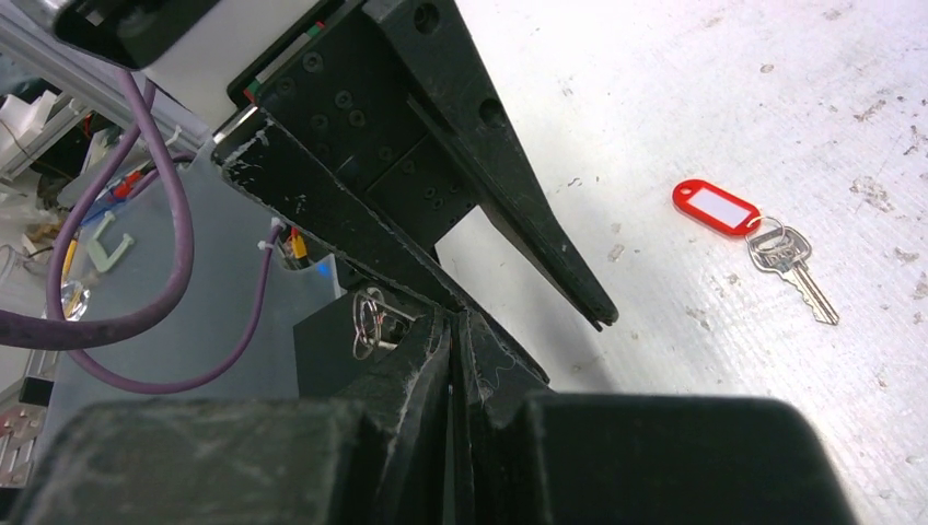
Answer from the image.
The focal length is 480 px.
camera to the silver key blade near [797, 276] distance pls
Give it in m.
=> 0.228
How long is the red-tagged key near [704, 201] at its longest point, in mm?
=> 47
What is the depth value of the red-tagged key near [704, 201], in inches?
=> 10.4
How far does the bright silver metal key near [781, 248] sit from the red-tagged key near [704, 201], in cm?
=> 4.6
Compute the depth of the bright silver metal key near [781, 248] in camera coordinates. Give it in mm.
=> 236
